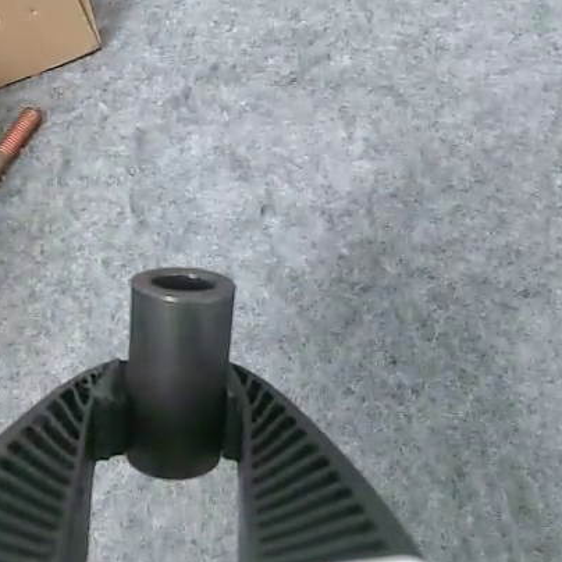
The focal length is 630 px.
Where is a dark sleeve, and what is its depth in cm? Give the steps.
Location: (181, 354)
Edge pixels: (171, 479), (183, 269)
Size in the image = √((183 - 171)² + (479 - 269)²) = 210 px
Actual size ≈ 4.1 cm
Depth = focal length · actual size / size in the image = 630 · 4.1 / 210 = 12.3 cm
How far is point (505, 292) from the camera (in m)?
0.244
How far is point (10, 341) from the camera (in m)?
0.265
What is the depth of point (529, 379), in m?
0.232
